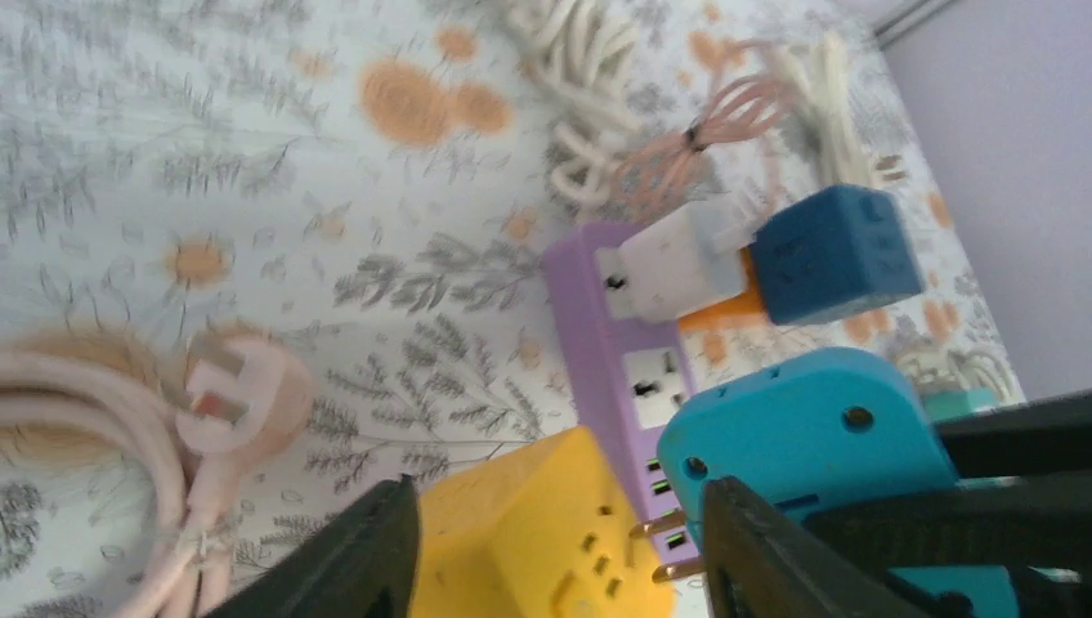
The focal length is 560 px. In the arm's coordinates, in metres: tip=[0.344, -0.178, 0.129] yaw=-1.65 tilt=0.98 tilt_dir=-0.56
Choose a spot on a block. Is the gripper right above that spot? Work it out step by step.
Block: at (532, 554)
Where the gripper would land: (480, 515)
Gap right in the picture ≈ 0.012 m
Gap up in the picture ≈ -0.008 m
Picture right, in the arm's axes = (cos(yaw), sin(yaw)) = (cos(-1.65), sin(-1.65)) = (-0.079, -0.997)
Picture up, in the arm's axes = (-sin(yaw), cos(yaw)) = (0.997, -0.079)
Move = gap right × picture right + gap up × picture up = 0.012 × (-0.079, -0.997) + (-0.008) × (0.997, -0.079) = (-0.009, -0.011) m
Target = tip + move = (0.344, -0.178) + (-0.009, -0.011) = (0.335, -0.189) m
Distance to move = √((-0.009)² + (-0.011)²) = 0.014 m
Lined up (within 0.02 m)? 0.014 < 0.02, so yes
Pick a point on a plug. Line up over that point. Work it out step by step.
Plug: at (680, 256)
Where the gripper would land: (480, 515)
Gap right in the picture ≈ 0.103 m
Gap up in the picture ≈ 0.103 m
Picture right, in the arm's axes = (cos(yaw), sin(yaw)) = (cos(-1.65), sin(-1.65)) = (-0.079, -0.997)
Picture up, in the arm's axes = (-sin(yaw), cos(yaw)) = (0.997, -0.079)
Move = gap right × picture right + gap up × picture up = 0.103 × (-0.079, -0.997) + 0.103 × (0.997, -0.079) = (0.095, -0.111) m
Target = tip + move = (0.344, -0.178) + (0.095, -0.111) = (0.439, -0.289) m
Distance to move = √(0.095² + (-0.111)²) = 0.146 m
Lined up before the move (within 0.02 m)? 0.146 ≥ 0.02, so no
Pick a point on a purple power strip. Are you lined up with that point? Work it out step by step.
Purple power strip: at (600, 337)
Where the gripper would land: (480, 515)
Gap right in the picture ≈ 0.088 m
Gap up in the picture ≈ 0.076 m
Picture right, in the arm's axes = (cos(yaw), sin(yaw)) = (cos(-1.65), sin(-1.65)) = (-0.079, -0.997)
Picture up, in the arm's axes = (-sin(yaw), cos(yaw)) = (0.997, -0.079)
Move = gap right × picture right + gap up × picture up = 0.088 × (-0.079, -0.997) + 0.076 × (0.997, -0.079) = (0.069, -0.094) m
Target = tip + move = (0.344, -0.178) + (0.069, -0.094) = (0.413, -0.272) m
Distance to move = √(0.069² + (-0.094)²) = 0.117 m
Lined up (within 0.02 m)? 0.117 ≥ 0.02, so no
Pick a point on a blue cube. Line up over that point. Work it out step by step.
Blue cube: at (836, 264)
Where the gripper would land: (480, 515)
Gap right in the picture ≈ 0.198 m
Gap up in the picture ≈ 0.119 m
Picture right, in the arm's axes = (cos(yaw), sin(yaw)) = (cos(-1.65), sin(-1.65)) = (-0.079, -0.997)
Picture up, in the arm's axes = (-sin(yaw), cos(yaw)) = (0.997, -0.079)
Move = gap right × picture right + gap up × picture up = 0.198 × (-0.079, -0.997) + 0.119 × (0.997, -0.079) = (0.103, -0.207) m
Target = tip + move = (0.344, -0.178) + (0.103, -0.207) = (0.447, -0.385) m
Distance to move = √(0.103² + (-0.207)²) = 0.231 m
Lined up before the move (within 0.02 m)? 0.231 ≥ 0.02, so no
